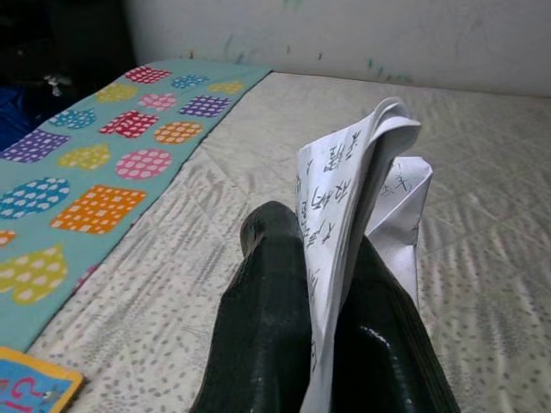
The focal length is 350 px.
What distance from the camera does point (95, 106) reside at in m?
1.052

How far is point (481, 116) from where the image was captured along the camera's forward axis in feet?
3.345

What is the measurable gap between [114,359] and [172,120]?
698 mm

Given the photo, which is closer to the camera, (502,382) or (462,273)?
(502,382)

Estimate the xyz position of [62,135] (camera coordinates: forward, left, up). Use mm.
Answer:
(919, 567, 181)

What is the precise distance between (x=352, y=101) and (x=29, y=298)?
958 millimetres

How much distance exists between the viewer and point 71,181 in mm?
762

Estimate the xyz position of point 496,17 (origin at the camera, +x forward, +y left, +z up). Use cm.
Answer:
(107.0, -66.7, 57.0)

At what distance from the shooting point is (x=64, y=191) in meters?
0.731

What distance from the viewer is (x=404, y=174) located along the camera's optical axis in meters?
0.116

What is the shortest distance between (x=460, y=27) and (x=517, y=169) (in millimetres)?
574

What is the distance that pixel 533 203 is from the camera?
2.299 feet

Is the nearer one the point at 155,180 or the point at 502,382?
the point at 502,382

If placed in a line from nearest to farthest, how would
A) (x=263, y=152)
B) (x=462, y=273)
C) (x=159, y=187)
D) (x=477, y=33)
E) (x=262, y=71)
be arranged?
(x=462, y=273), (x=159, y=187), (x=263, y=152), (x=477, y=33), (x=262, y=71)

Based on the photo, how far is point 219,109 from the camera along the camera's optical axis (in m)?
1.045

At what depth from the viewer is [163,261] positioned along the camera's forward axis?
0.572m

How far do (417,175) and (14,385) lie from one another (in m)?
0.514

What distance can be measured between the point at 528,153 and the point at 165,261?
87.3 cm

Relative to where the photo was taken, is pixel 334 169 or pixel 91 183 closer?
pixel 334 169

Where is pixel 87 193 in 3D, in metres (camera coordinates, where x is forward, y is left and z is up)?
(0.728, 0.397, 0.023)

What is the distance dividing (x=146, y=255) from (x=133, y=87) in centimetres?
79.2

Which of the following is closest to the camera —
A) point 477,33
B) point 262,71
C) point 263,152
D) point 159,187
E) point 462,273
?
point 462,273

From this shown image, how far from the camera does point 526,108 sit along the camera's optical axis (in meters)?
1.065
